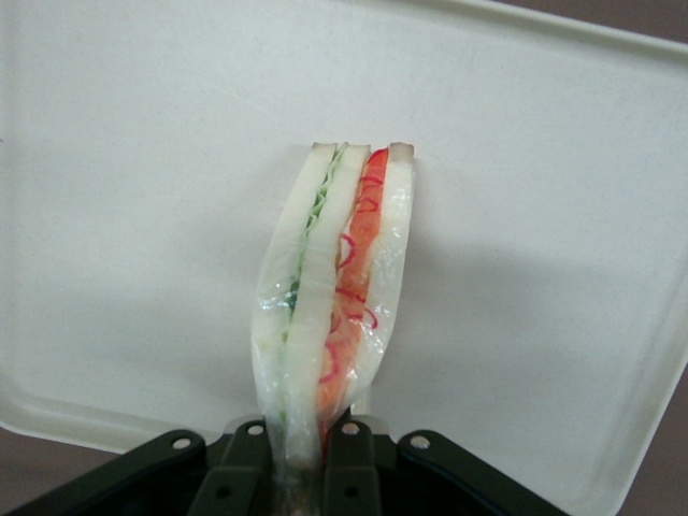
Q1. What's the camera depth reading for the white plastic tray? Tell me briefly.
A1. About 21.0 cm.

